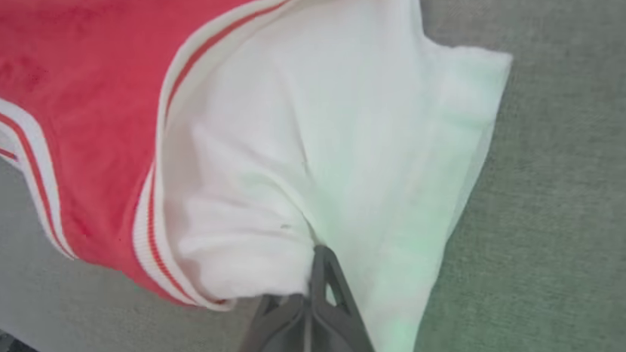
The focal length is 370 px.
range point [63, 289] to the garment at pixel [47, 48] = 121mm
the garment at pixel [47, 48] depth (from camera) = 169mm
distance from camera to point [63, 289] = 186mm
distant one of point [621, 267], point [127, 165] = point [127, 165]
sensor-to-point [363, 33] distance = 128mm
